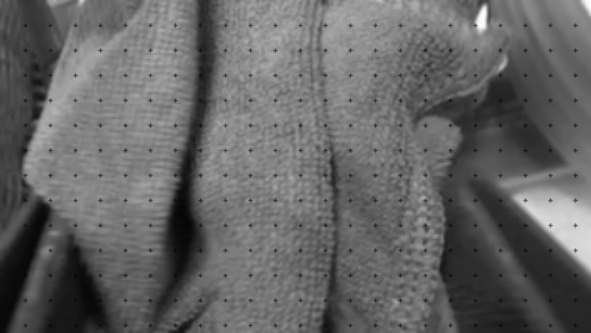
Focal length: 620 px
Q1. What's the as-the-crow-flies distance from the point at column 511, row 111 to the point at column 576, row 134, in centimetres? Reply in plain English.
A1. It comes to 4.6 cm.

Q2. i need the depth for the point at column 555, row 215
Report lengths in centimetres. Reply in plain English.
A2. Somewhere near 18.1 cm.

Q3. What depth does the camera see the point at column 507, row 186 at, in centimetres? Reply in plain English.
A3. Maybe 18.0 cm.

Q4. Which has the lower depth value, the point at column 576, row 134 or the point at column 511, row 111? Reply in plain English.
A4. The nearer one is the point at column 576, row 134.

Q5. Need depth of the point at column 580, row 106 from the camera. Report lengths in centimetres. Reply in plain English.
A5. 12.9 cm from the camera.

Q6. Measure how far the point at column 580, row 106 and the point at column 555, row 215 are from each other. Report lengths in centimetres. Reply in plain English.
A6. ~6.0 cm

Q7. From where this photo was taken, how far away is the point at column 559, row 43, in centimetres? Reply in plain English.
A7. Estimated at 12.5 cm.

